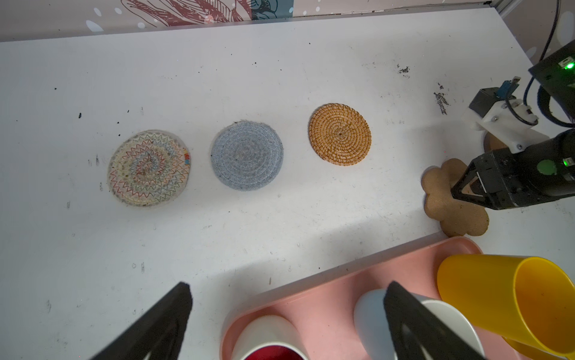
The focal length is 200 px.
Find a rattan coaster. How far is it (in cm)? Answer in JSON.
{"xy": [340, 134], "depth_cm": 33.6}
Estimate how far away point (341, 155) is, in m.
0.324
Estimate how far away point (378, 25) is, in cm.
43.1
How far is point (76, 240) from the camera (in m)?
0.249
